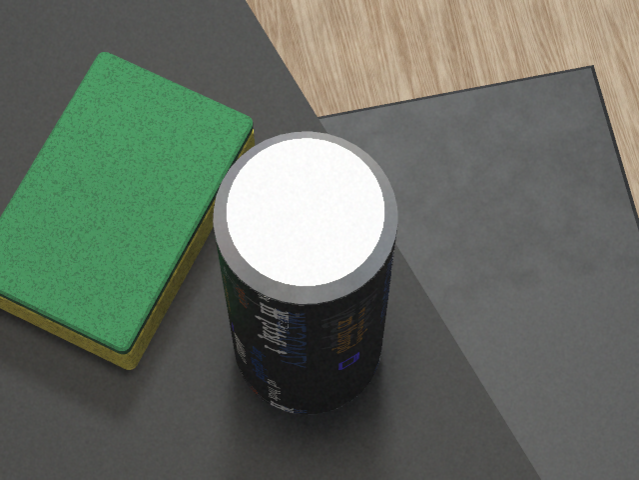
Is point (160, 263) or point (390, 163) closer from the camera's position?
point (160, 263)

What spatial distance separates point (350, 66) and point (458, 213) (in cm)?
87.4

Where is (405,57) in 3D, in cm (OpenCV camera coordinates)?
(7.8, -16.4, 147.4)

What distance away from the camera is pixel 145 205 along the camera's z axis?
22.91 inches

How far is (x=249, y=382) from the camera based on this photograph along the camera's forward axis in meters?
0.575

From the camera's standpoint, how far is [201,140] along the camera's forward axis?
0.591m

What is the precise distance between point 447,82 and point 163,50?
854 millimetres

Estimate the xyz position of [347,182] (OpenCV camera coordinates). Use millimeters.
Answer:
(8, -16, 469)

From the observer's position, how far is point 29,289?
571mm

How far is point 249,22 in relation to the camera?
0.637 metres

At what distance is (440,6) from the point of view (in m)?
1.492

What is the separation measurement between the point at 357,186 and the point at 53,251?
15.1 centimetres

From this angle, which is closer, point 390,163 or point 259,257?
point 259,257

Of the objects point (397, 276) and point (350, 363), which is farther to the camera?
point (397, 276)

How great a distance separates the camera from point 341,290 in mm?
460

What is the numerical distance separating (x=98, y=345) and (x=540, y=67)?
37.77 inches

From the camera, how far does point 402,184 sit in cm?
61.4

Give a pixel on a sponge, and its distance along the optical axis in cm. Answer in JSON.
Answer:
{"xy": [117, 208], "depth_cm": 58.1}
